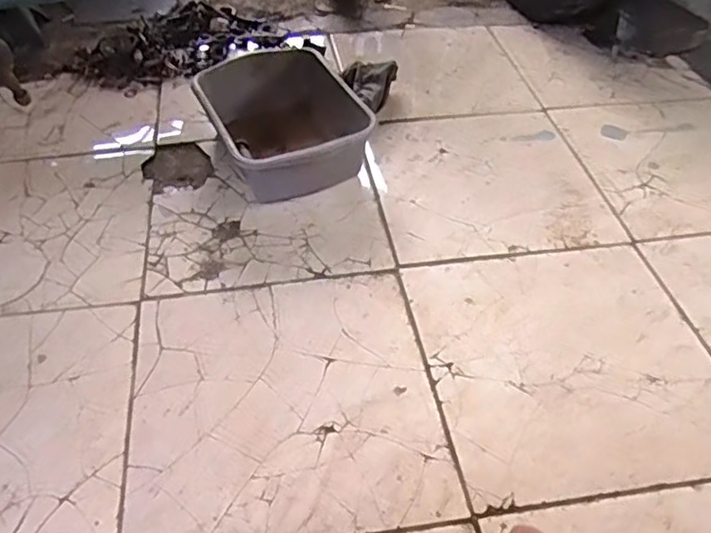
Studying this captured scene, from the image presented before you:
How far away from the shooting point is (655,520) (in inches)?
28.83

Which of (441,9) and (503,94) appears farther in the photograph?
(441,9)

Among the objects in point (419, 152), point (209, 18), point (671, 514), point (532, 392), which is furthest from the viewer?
point (209, 18)

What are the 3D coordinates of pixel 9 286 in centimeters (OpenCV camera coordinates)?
(-54.6, 3.1, 96.3)

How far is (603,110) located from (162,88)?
0.938 meters

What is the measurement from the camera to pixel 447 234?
1.052 m

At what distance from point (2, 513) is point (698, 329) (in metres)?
0.962

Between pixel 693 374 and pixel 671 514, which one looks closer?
pixel 671 514

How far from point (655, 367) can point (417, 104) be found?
710 mm

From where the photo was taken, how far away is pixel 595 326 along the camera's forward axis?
3.040ft

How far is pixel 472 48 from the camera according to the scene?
1499mm

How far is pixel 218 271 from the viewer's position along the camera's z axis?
1007 mm

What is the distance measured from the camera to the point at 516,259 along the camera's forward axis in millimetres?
1018

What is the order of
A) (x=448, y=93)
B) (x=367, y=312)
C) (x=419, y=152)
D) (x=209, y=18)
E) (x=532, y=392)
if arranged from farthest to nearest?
1. (x=209, y=18)
2. (x=448, y=93)
3. (x=419, y=152)
4. (x=367, y=312)
5. (x=532, y=392)

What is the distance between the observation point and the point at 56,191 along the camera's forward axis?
113.2 cm

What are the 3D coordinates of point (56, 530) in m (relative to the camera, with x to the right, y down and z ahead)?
(-0.347, 0.306, 0.709)

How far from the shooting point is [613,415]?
0.828 meters

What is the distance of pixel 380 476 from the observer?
29.91 inches

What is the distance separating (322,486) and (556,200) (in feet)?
2.168

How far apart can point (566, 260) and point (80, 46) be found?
3.955 feet

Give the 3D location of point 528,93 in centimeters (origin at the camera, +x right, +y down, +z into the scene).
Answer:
(37.3, -37.4, 135.4)

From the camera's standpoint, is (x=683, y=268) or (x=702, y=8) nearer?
(x=683, y=268)

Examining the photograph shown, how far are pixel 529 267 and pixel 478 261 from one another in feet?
0.263
